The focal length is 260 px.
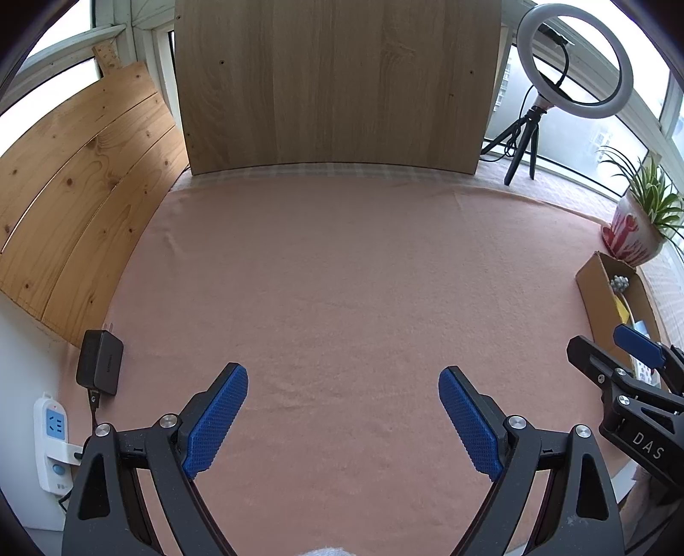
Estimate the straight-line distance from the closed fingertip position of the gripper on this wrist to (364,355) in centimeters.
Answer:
11.4

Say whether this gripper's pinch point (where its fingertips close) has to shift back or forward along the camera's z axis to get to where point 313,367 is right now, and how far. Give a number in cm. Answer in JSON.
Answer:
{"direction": "forward", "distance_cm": 10.1}

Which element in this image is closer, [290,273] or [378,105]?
[290,273]

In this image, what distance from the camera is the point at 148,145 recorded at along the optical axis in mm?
313

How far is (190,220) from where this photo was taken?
33.5 centimetres

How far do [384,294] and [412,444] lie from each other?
155 millimetres

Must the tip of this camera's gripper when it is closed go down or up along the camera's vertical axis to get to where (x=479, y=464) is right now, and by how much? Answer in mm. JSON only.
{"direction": "down", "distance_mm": 21}

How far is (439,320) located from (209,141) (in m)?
0.46

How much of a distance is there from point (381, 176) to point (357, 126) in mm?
98

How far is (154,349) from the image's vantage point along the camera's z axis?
8.92 inches

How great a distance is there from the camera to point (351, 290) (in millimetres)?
280

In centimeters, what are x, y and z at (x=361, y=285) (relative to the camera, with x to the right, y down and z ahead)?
(1.8, -0.6, 28.4)

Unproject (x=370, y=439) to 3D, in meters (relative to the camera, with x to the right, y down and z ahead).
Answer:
(0.023, 0.125, 0.198)

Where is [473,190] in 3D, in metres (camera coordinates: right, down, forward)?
(0.228, -0.177, 0.398)

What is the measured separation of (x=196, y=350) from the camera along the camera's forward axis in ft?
0.76

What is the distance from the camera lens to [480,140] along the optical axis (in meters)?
0.39

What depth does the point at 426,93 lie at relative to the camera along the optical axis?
1.083ft

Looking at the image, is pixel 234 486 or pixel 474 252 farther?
pixel 474 252

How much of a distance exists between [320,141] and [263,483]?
474 mm

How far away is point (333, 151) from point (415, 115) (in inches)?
6.24

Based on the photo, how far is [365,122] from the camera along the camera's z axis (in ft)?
1.22

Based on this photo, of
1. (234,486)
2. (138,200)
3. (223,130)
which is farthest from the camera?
(223,130)

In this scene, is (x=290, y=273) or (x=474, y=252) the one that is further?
(x=474, y=252)

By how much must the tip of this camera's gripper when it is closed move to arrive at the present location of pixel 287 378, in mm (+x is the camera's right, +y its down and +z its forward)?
(-51, 44, 95)

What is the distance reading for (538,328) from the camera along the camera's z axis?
0.26 meters

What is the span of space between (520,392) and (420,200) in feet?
0.98

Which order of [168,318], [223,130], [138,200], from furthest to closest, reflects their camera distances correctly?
[223,130] > [138,200] > [168,318]
